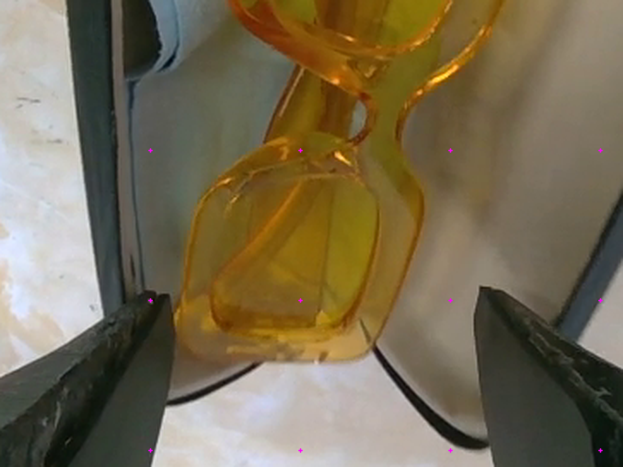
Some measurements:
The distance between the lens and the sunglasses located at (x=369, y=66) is 14.1 cm.
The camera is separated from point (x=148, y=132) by 14.0 cm.
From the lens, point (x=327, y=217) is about 15.3 cm away.
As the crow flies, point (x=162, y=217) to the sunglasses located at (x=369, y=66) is 5.2 cm.
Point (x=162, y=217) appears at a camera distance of 15.2 cm.
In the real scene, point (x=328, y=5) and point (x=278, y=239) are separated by 4.8 cm, point to point.
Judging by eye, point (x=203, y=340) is 16.5 cm from the camera.
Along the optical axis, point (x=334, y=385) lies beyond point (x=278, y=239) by 7.6 cm.
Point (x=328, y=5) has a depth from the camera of 13.7 cm.
